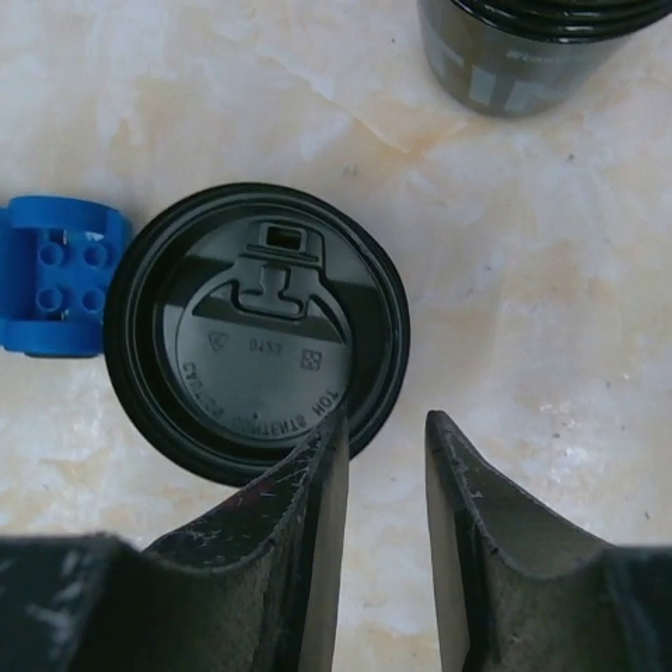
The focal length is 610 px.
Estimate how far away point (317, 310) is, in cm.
19.1
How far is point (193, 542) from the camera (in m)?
0.073
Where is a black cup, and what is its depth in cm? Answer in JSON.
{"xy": [515, 52], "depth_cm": 16.2}
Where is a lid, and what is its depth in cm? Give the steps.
Position in the image: (256, 328)
Edges: (108, 368), (402, 290)
Span in pixels = sqrt((402 - 108)**2 + (368 - 290)**2) = 304 px
True span ~ 9.5 cm
Distance = focal length * true span / span in pixels = 610 * 9.5 / 304 = 19.1 cm
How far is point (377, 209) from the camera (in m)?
0.240
